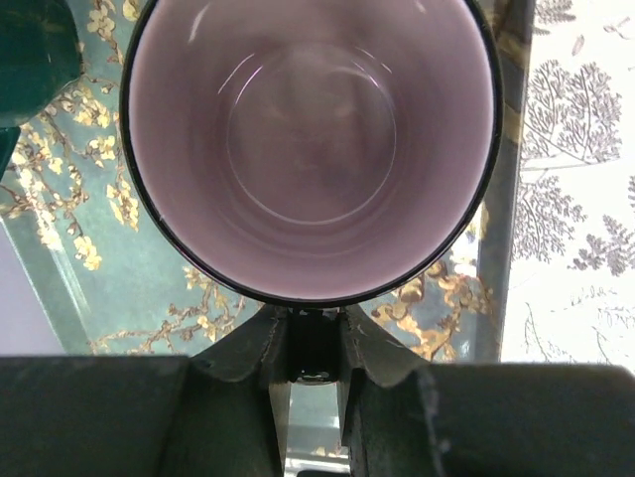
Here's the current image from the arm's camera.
Query: Of the teal tray located at (x=119, y=298) and the spot at pixel (x=300, y=317), which sits deeper in the scene?
Result: The teal tray located at (x=119, y=298)
Query: Guess how far the spot at pixel (x=310, y=80) is from the lens. Round it.
Result: About 6 inches
Query: The spot at pixel (x=179, y=116) is how far from the teal tray located at (x=119, y=298)? Round it.
Result: About 8 inches
Query: Please tell me the depth of the spot at pixel (x=251, y=197) as seen from the camera. Round it.
Result: About 6 inches
Query: How much distance separates the camera from the spot at pixel (x=179, y=116)? Round it.
Result: About 4 inches
Query: I'd like to know the distance between the spot at pixel (x=465, y=422) and the spot at pixel (x=201, y=70). Round it.
Result: About 5 inches
